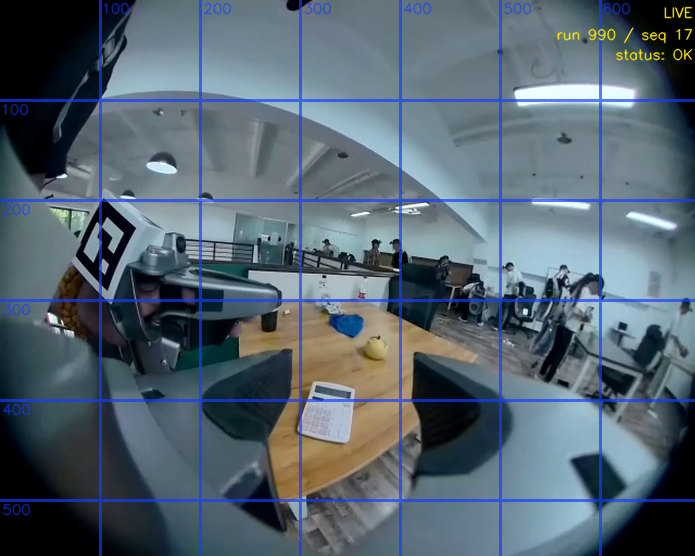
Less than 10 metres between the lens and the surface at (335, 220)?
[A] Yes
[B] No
A

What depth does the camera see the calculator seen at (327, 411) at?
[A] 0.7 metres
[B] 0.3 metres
B

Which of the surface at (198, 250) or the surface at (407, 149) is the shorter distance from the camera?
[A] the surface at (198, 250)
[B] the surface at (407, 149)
B

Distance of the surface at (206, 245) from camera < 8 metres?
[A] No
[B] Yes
B

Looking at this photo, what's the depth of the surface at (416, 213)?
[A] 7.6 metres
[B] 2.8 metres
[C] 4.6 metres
C

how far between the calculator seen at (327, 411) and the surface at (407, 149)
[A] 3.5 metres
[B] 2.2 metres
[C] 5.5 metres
B

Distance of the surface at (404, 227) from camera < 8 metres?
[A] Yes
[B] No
A

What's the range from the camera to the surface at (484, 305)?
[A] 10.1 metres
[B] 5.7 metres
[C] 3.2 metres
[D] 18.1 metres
C

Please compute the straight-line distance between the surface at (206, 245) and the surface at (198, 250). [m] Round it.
0.3 metres

